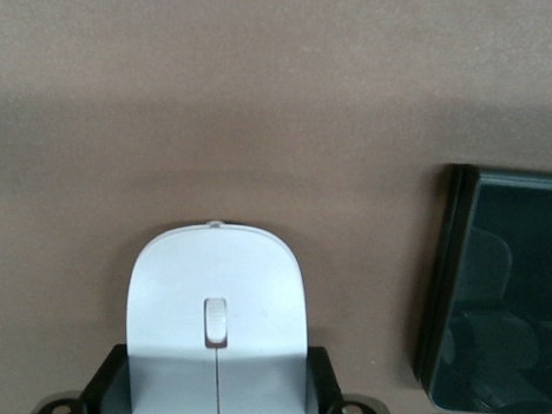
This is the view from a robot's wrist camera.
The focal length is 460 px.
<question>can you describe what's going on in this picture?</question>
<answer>a white computer mouse sits at the bottom of the view between two black gripper fingers, over a plain brownish surface. on the right there's part of a dark, glossy object with a black edge and faint reflections in it. soft shadows fall across the surface.</answer>
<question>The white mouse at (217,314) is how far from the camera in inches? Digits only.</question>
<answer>5.5</answer>
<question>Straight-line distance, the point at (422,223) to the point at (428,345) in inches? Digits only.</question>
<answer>1.6</answer>
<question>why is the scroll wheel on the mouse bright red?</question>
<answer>it isn't red, the scroll wheel is white like the rest of the mouse.</answer>
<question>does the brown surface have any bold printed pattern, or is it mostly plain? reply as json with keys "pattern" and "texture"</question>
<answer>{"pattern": "mostly plain", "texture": "fine, slightly speckled grain"}</answer>
